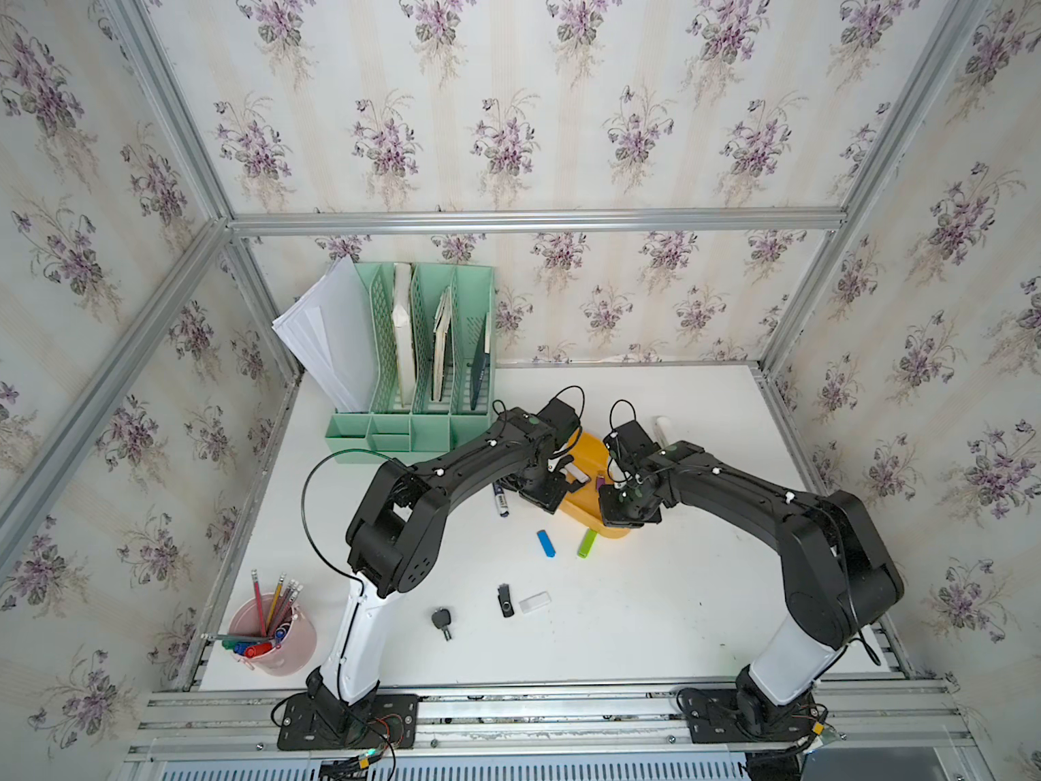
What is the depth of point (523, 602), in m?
0.863
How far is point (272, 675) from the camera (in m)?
0.785
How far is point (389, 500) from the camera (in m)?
0.549
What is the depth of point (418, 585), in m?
0.581
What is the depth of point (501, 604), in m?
0.858
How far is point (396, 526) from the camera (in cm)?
55.9
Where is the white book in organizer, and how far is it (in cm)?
(406, 388), 107.5 cm
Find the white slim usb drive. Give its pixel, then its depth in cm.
(575, 591), 88.2 cm
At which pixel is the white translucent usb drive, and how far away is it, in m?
(537, 600), 0.867 m
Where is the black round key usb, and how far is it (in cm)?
(440, 619), 81.5 cm
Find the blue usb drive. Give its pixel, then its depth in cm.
(542, 535), 94.5 cm
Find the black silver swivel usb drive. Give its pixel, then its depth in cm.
(504, 592), 87.3 cm
